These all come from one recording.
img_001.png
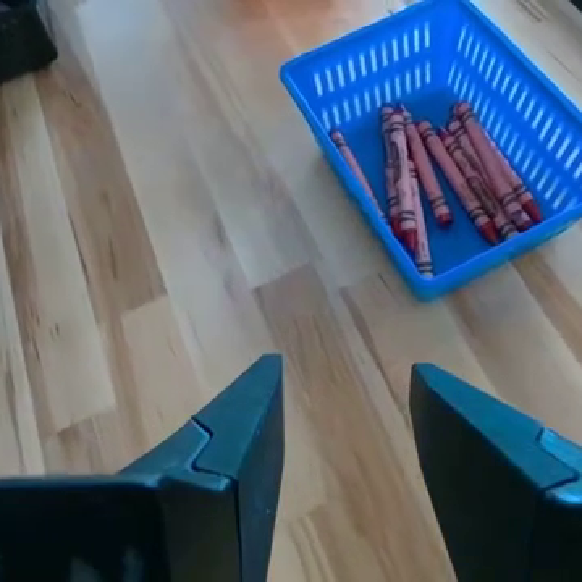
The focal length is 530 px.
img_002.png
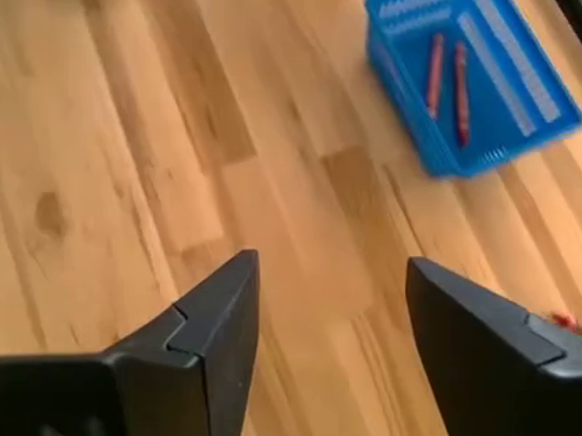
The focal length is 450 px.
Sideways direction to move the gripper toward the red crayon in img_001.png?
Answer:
right
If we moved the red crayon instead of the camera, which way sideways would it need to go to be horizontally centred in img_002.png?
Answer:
left
